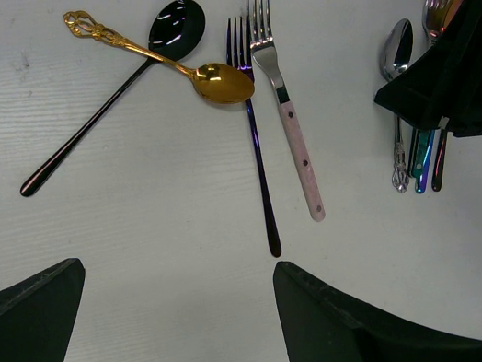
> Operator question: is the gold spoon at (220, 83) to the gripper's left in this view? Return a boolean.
False
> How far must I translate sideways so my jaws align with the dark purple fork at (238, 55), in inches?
1.8 in right.
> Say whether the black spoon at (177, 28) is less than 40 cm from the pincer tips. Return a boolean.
True
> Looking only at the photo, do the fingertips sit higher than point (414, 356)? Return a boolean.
True.
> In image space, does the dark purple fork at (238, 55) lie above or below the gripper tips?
Above.
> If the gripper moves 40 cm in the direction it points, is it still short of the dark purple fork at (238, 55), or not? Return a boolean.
False
